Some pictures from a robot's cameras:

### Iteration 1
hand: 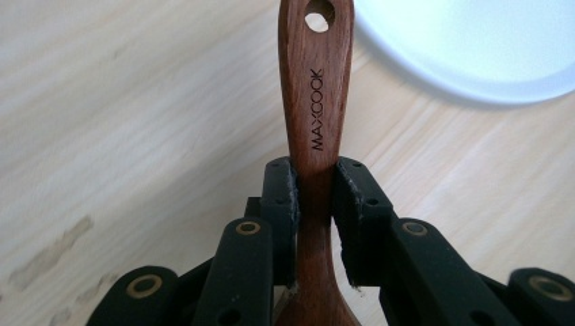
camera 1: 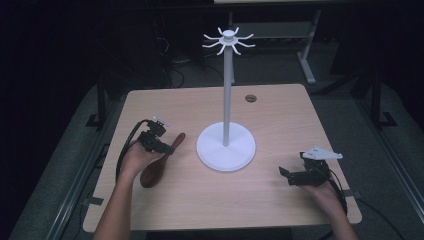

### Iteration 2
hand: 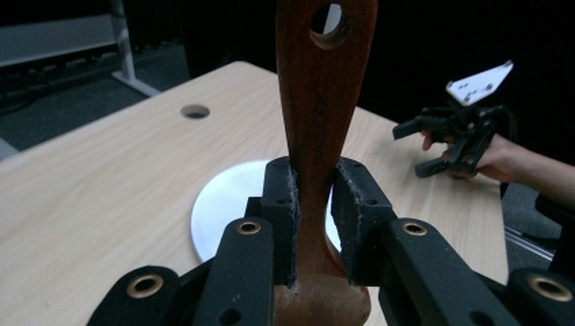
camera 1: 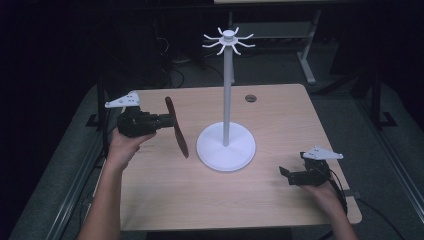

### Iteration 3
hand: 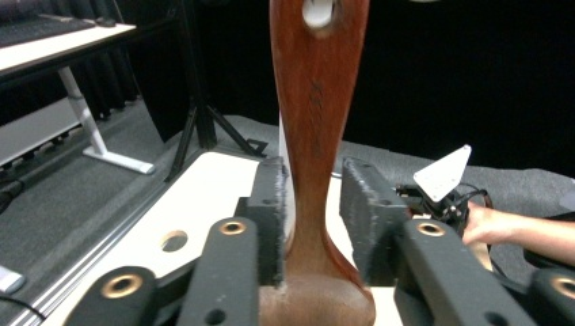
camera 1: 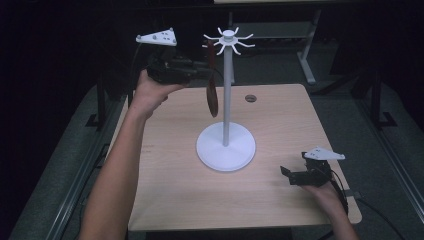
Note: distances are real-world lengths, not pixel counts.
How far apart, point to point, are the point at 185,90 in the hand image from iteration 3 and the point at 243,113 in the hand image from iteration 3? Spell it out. thirty-three centimetres
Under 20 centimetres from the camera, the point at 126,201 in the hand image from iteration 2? no
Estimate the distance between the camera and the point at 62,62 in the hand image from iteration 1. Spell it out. fourteen centimetres
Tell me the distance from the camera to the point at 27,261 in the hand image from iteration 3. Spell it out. one hundred twenty-three centimetres
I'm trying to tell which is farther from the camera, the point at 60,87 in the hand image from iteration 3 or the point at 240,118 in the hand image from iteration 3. the point at 240,118 in the hand image from iteration 3
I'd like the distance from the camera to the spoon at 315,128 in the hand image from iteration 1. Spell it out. nine centimetres
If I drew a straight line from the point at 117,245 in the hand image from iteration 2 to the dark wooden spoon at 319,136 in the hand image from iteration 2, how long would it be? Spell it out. thirty centimetres
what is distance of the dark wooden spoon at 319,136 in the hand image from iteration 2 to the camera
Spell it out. nine centimetres
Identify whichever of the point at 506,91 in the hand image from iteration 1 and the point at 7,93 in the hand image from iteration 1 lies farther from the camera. the point at 506,91 in the hand image from iteration 1
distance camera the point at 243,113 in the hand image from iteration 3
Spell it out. one hundred fifty-nine centimetres
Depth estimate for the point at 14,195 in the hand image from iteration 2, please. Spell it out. thirty-three centimetres
